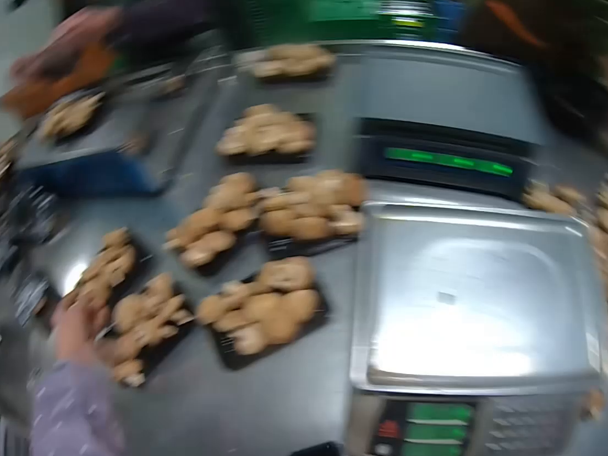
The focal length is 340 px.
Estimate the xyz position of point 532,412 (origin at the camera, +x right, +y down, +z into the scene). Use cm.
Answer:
(29.1, 21.9, 30.7)

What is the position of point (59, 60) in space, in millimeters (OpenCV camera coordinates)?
(-649, -483, 663)

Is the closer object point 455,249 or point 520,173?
point 455,249

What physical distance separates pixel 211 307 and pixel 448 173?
443 mm

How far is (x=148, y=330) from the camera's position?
504mm

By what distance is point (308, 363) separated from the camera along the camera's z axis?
18.30 inches

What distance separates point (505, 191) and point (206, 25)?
1002 mm

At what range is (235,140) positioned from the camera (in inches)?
26.25

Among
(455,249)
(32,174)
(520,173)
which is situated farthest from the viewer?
(32,174)

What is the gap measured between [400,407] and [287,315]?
20.6cm

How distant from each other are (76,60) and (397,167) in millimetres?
892

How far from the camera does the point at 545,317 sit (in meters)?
0.330

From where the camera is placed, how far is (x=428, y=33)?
1.722 meters

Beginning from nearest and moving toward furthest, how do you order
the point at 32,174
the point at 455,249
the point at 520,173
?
the point at 455,249 → the point at 520,173 → the point at 32,174

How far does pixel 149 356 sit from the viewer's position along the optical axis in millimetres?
507

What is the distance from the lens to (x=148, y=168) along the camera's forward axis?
72.0 centimetres

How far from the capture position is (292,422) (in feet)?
1.383

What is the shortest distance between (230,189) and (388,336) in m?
0.377

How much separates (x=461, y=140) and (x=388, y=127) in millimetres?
128

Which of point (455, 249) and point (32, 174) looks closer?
point (455, 249)

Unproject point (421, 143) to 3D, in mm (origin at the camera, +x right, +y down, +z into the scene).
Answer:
(192, -144, 528)

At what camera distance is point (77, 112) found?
598mm
